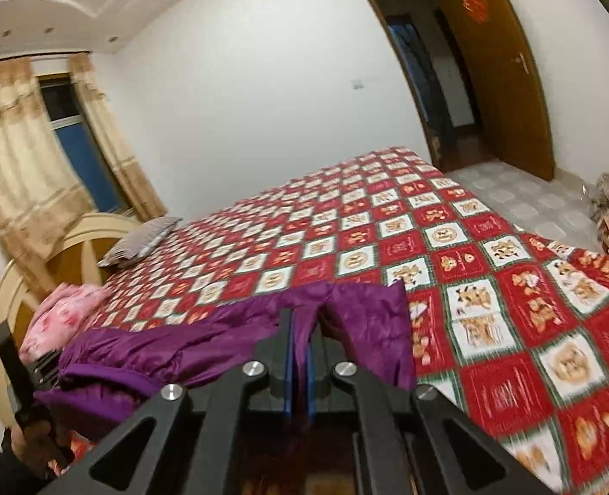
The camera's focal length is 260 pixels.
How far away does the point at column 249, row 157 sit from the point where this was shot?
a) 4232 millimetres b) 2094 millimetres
b) 2094 millimetres
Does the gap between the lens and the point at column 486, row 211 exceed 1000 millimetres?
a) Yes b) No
b) No
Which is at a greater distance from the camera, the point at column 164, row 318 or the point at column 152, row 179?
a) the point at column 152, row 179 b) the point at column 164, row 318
a) the point at column 152, row 179
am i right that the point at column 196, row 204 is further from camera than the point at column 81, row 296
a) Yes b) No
a) Yes
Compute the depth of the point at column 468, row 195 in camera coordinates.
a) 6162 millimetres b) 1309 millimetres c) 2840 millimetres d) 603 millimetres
d) 603 millimetres
